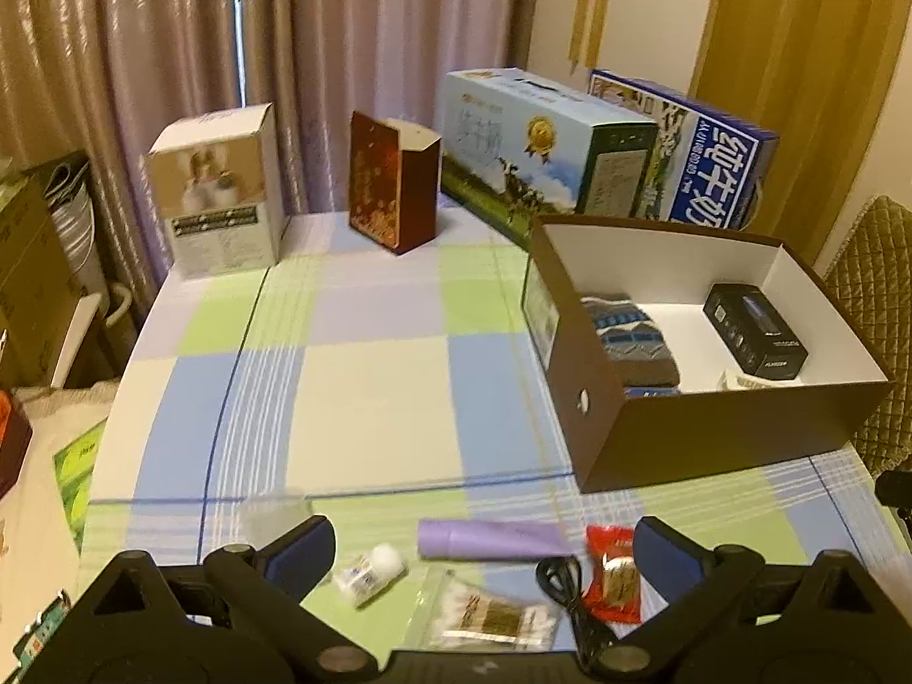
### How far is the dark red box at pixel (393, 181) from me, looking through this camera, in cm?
50.4

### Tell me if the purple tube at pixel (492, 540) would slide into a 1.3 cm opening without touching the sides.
Nope

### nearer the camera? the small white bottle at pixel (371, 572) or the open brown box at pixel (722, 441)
small white bottle

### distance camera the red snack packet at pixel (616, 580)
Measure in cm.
31.3

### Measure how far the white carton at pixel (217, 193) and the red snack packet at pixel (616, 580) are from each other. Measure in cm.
55.1

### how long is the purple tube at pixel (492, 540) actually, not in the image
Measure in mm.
113

